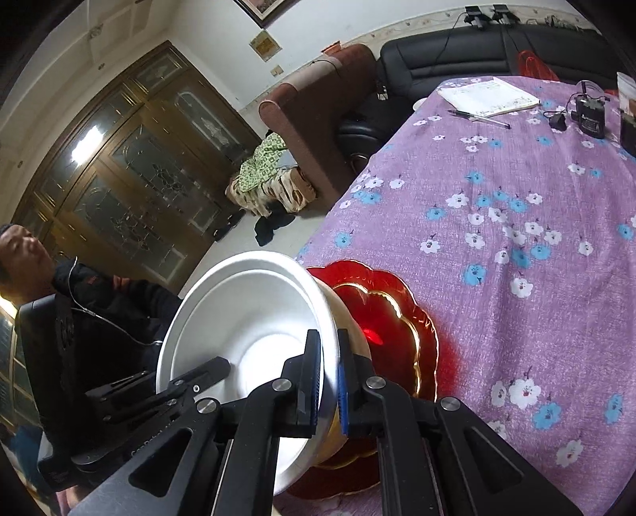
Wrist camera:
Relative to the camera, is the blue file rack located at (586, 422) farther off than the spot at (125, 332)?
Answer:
blue file rack not found
Is the spot at (308, 170) more remote from the camera than the spot at (210, 195)?
Answer:
nope
Can you see the red plate?
Answer:
yep
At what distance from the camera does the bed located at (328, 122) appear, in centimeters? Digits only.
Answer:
not in view
